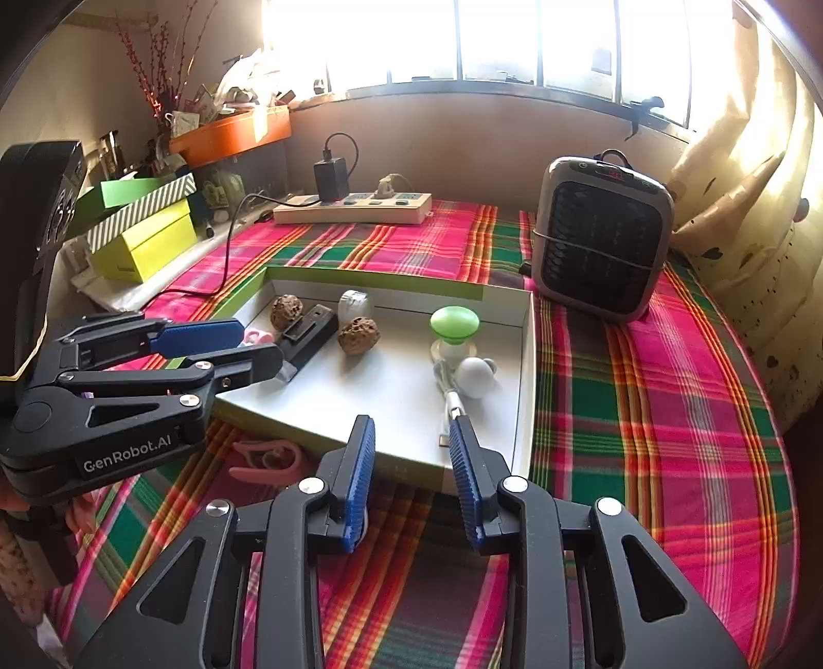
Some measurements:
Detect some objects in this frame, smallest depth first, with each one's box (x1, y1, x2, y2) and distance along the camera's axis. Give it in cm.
1. pink plastic clip: [229, 439, 314, 487], 15.6 cm
2. white ball: [454, 357, 495, 399], 18.5 cm
3. gray portable heater: [531, 157, 673, 322], 20.2 cm
4. white shallow box: [213, 267, 536, 492], 21.0 cm
5. white power strip: [274, 192, 432, 225], 40.2 cm
6. orange plastic tray: [170, 105, 291, 168], 40.9 cm
7. black power adapter: [314, 132, 359, 202], 41.6 cm

